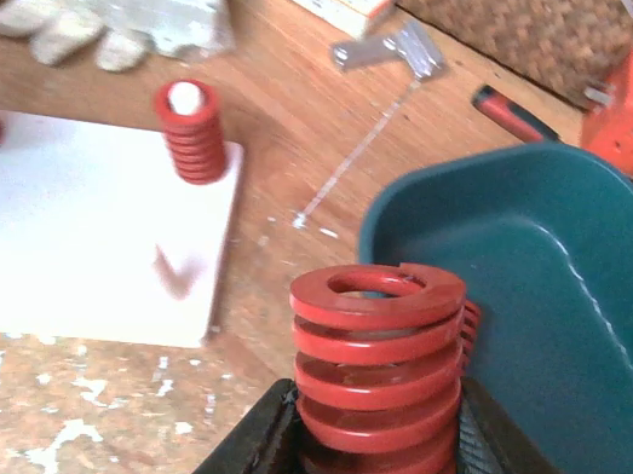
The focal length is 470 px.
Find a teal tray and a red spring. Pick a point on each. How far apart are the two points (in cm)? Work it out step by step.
Teal tray: pixel (611, 354), depth ~ 27.5 cm
Red spring: pixel (194, 137), depth ~ 22.7 cm
Gap across the image ~ 25.5 cm
Depth gap = 27.5 - 22.7 = 4.8 cm
Total distance = sqrt(gap across the image**2 + depth gap**2) = sqrt(25.5**2 + 4.8**2) = 25.9 cm
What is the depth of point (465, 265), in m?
0.284
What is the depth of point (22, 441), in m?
0.205
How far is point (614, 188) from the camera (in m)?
0.258
